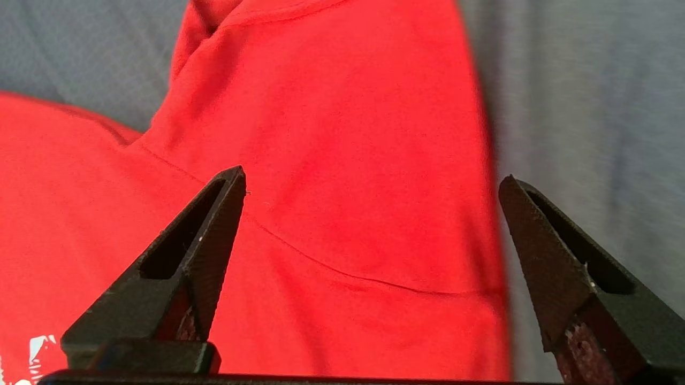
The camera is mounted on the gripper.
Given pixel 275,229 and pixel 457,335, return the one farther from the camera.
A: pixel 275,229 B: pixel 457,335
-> A
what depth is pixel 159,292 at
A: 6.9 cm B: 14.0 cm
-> A
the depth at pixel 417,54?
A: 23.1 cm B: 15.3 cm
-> B
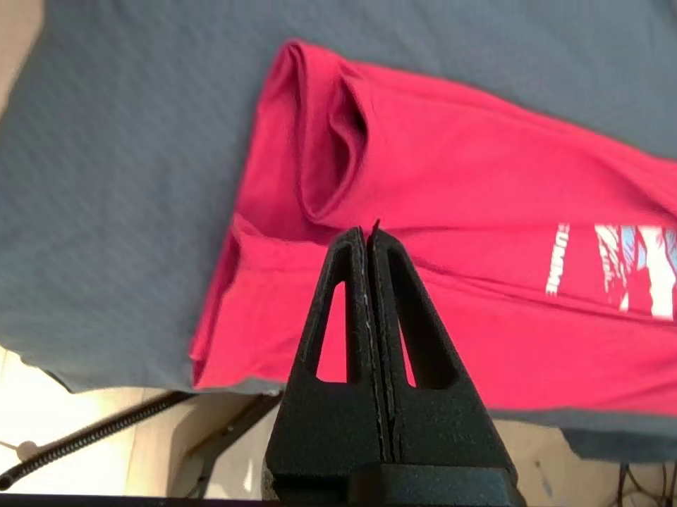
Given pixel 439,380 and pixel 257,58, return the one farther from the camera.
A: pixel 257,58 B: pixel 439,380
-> A
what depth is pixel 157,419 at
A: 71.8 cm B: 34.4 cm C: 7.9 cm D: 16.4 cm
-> A
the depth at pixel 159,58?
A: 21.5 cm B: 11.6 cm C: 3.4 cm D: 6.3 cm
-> A
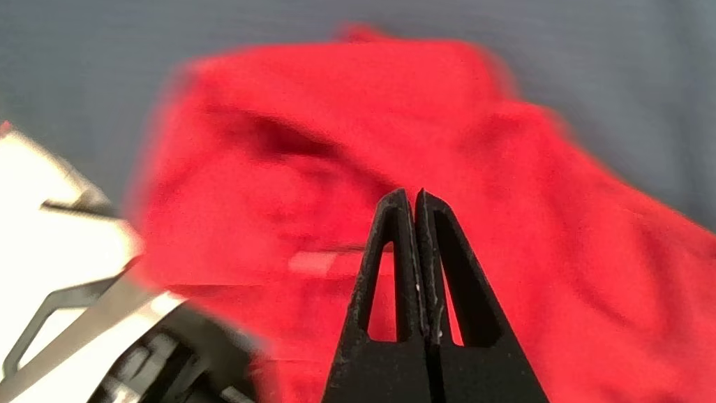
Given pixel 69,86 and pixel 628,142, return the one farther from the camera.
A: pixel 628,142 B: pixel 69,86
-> B
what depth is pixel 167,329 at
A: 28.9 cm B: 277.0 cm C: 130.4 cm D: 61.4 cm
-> D
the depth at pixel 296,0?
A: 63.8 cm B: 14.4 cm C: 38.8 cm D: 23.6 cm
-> D
